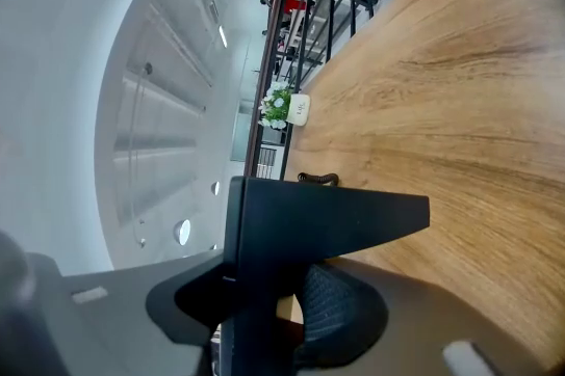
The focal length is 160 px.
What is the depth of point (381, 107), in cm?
20.5
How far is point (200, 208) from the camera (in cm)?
532.3
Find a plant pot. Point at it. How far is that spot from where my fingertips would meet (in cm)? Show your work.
Where the fingertips would meet: at (257, 248), depth ~ 10.7 cm
Plant pot: at (299, 109), depth ~ 56.1 cm
Forward = object depth - fingertip depth = 56.1 - 10.7 = 45.4 cm
Right of the fingertips ~ 12.6 cm
Down from the fingertips ~ -29.7 cm
Total distance = sqrt(forward**2 + right**2 + down**2) = sqrt(45.4**2 + 12.6**2 + (-29.7)**2) = 55.7 cm
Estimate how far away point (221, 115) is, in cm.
489.4
